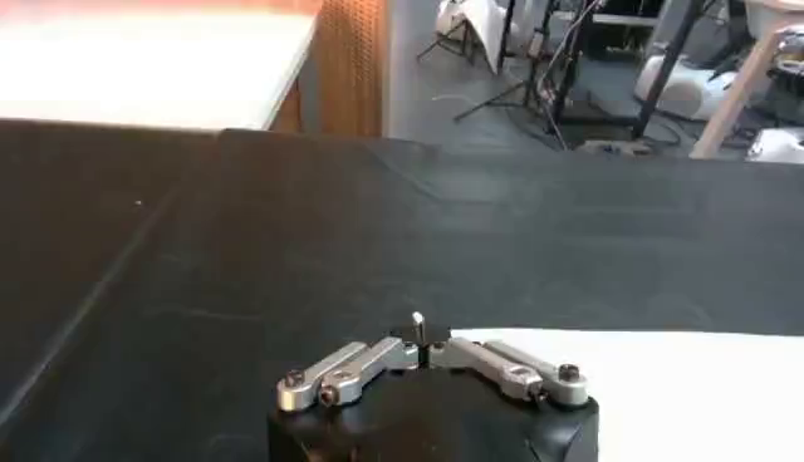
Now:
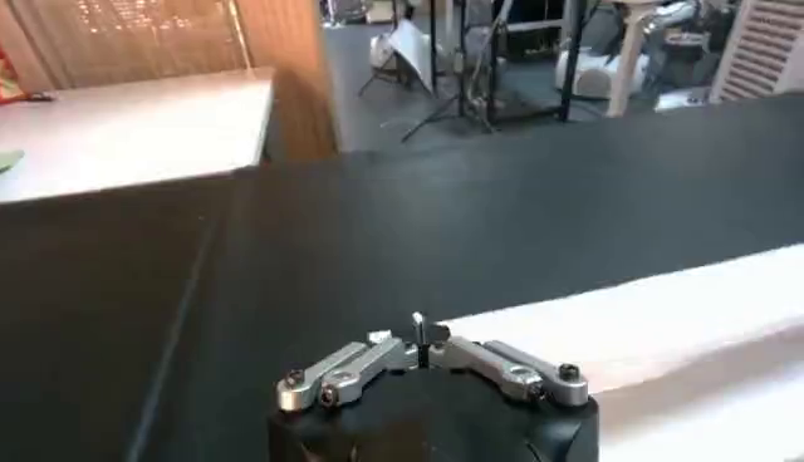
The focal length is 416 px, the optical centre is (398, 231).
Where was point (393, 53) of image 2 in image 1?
[463, 21]
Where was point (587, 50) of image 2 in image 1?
[682, 60]
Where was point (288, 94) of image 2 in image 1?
[335, 38]
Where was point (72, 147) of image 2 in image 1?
[33, 47]
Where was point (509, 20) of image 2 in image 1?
[603, 8]
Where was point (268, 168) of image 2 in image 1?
[272, 136]
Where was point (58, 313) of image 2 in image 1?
out of view
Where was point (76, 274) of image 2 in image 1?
out of view
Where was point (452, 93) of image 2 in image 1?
[520, 78]
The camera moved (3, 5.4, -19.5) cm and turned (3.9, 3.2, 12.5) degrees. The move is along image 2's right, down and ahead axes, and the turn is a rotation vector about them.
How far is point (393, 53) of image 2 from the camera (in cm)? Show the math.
In image 1: (463, 21)
Lens distortion: small
With the camera's turn undone = (463, 21) rotated by (-3.9, -3.2, -12.5) degrees = (396, 50)
Disparity in x = 396 - 393 = 3 px, too small to triangulate
Estimated depth ≈ 356.1 cm
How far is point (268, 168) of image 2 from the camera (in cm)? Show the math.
In image 1: (272, 136)
Lens distortion: small
With the camera's turn undone = (272, 136) rotated by (-3.9, -3.2, -12.5) degrees = (233, 196)
Disparity in x = 233 - 268 = -35 px
Pixels from centre = 233 - 398 = -165 px
Depth = (focal length * move right - pixels from centre * move ahead) / disparity = (416 * 3 - (-165) * (-19.5)) / (-35) = (1248 - 3217.5) / (-35) = -1969.5 / (-35) = 56.3 cm
